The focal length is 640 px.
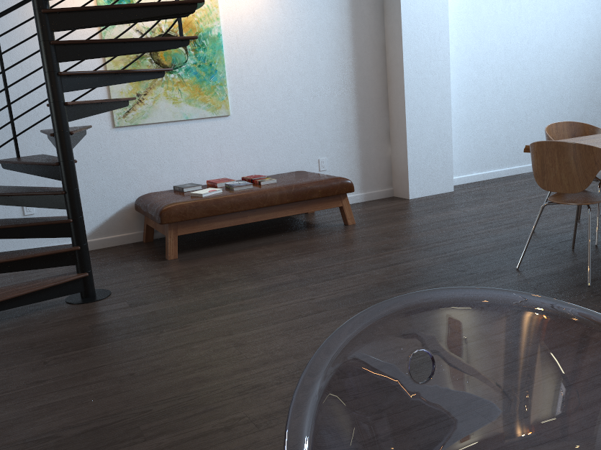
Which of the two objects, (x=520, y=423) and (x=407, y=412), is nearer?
(x=407, y=412)

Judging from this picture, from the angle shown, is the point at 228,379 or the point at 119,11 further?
the point at 119,11

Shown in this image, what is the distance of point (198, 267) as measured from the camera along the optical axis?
4837 mm

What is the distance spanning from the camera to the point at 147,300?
4134 mm

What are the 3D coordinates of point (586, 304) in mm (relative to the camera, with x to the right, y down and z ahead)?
(1532, 427, 3448)

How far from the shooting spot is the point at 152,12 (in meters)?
4.02

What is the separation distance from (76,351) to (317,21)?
4.27 meters

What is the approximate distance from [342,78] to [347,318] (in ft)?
12.1

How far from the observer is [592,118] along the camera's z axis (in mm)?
8347

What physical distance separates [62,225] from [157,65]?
2.13 meters

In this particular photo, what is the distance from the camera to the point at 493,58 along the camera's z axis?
7461 mm

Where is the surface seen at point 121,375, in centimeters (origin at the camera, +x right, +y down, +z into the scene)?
(-85, 72, 302)

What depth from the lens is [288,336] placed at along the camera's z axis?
3340mm

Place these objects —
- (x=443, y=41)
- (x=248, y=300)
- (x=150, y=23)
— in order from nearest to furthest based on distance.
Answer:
(x=248, y=300) → (x=150, y=23) → (x=443, y=41)

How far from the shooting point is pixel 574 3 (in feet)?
25.9

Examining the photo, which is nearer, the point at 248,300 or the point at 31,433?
the point at 31,433

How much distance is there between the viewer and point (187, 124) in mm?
5936

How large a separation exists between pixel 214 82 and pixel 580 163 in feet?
11.4

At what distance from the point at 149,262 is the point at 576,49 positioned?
237 inches

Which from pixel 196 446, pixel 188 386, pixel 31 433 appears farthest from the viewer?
pixel 188 386

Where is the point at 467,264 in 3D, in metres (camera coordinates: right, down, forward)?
(1.13, 0.27, 4.33)

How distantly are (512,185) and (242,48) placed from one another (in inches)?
131

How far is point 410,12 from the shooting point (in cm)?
650
